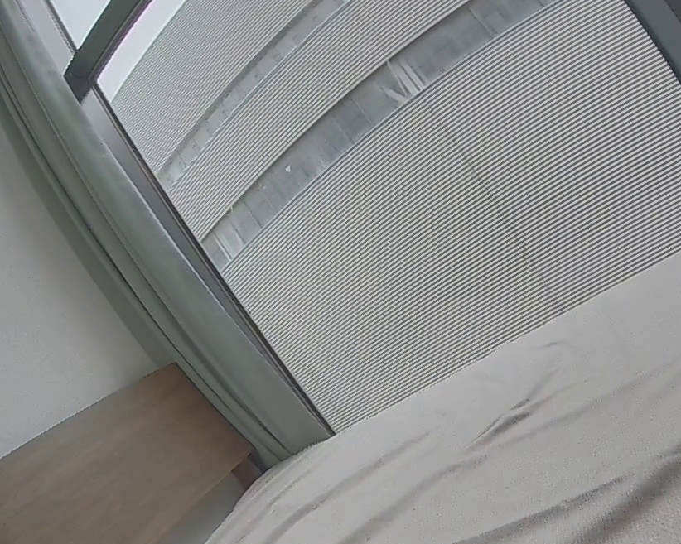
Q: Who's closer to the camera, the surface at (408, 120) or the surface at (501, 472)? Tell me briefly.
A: The surface at (501, 472) sits closer.
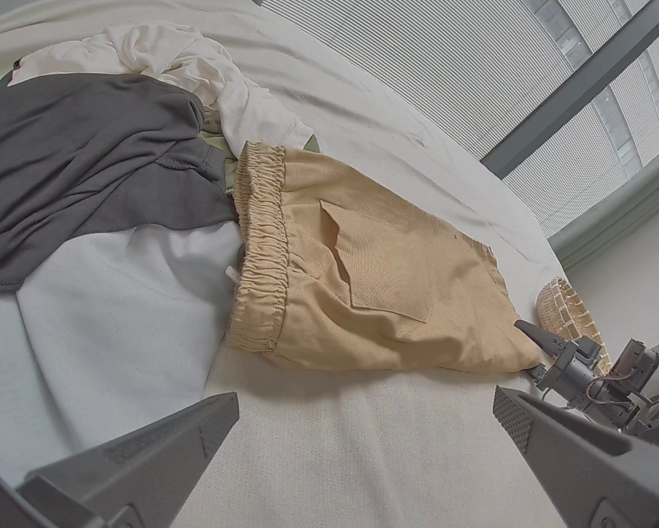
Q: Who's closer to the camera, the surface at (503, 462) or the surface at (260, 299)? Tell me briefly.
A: The surface at (260, 299) sits closer.
